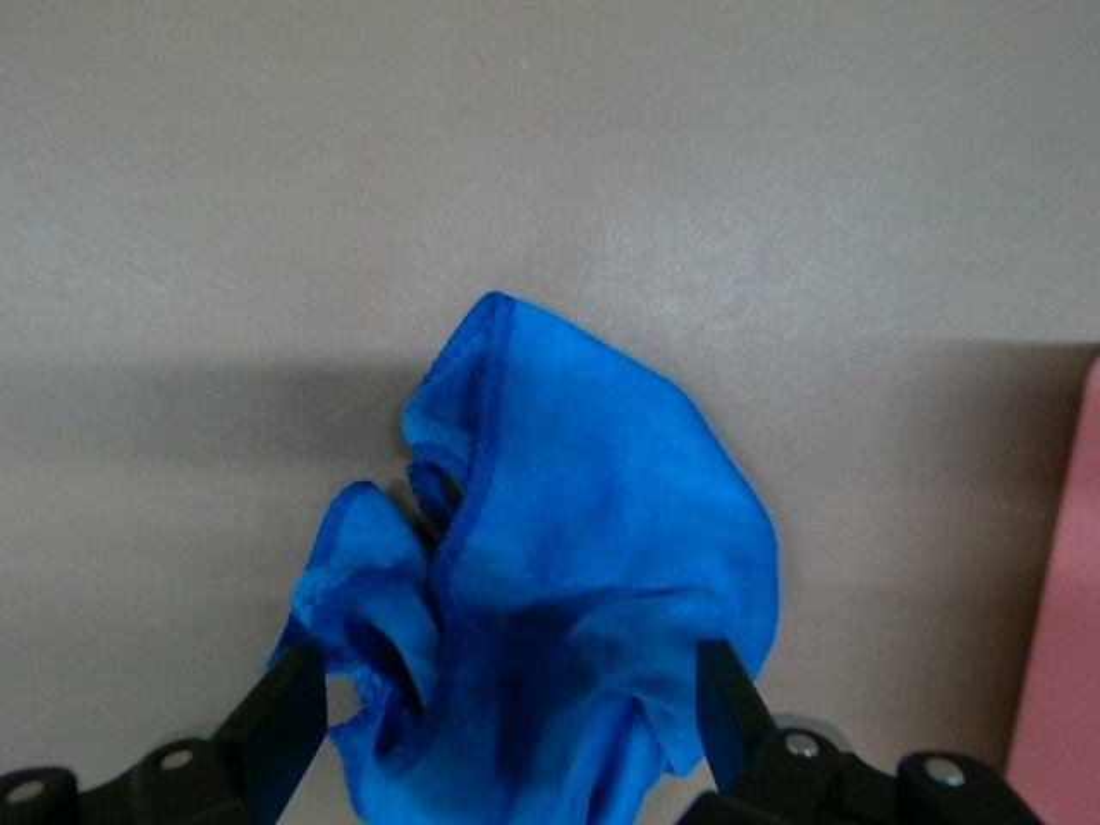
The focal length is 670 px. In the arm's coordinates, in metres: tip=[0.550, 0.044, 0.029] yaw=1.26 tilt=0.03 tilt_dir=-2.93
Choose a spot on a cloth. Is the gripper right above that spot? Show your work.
Cloth: at (518, 652)
Where the gripper would land: (513, 637)
Offset right in the image ≈ 0.002 m
Offset up in the image ≈ -0.005 m
Image right, in the arm's axes = (cos(yaw), sin(yaw)) = (cos(1.26), sin(1.26)) = (0.306, 0.952)
Image up, in the arm's axes = (-sin(yaw), cos(yaw)) = (-0.952, 0.306)
Move = offset right · image right + offset up · image up = 0.002 · (0.306, 0.952) + (-0.005) · (-0.952, 0.306) = (0.005, 0.000) m
Goal = tip + move = (0.550, 0.044) + (0.005, 0.000) = (0.555, 0.044) m
Distance to move = √(0.005² + 0.000²) = 0.005 m
Lined up (within 0.02 m)? 0.005 < 0.02, so yes
